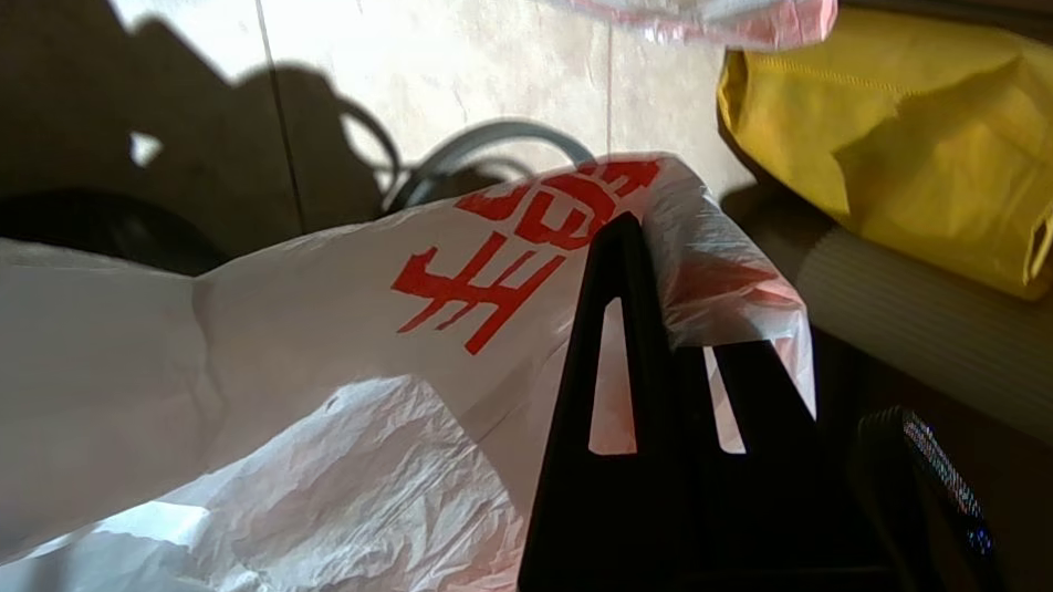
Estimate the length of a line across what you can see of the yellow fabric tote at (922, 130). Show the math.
Real size ≈ 22.2 cm
Opposite edges: (883, 246), (959, 23)
Apparent size = √((959 - 883)² + (246 - 23)²) = 236 px
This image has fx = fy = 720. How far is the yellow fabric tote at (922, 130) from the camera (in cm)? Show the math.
Depth = focal length · real size / apparent size = 720 · 22.2 / 236 = 67.7 cm
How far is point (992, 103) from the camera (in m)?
0.588
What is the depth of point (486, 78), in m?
0.583
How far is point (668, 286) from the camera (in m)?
0.124
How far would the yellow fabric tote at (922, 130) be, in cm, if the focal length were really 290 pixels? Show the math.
Depth = focal length · real size / apparent size = 290 · 22.2 / 236 = 27.3 cm
